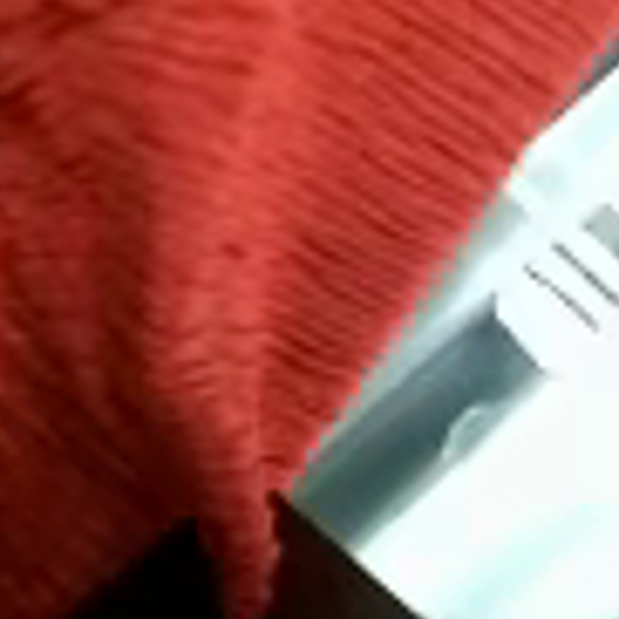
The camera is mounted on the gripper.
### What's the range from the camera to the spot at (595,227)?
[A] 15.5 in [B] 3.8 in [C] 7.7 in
[C]

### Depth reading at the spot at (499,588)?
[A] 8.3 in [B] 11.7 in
[A]

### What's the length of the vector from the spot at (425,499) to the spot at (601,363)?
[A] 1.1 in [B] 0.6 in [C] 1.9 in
[A]

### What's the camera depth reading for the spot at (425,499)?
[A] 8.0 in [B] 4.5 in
[A]

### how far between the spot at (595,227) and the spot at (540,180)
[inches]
0.4 in.

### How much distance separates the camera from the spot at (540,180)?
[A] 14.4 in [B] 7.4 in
[B]

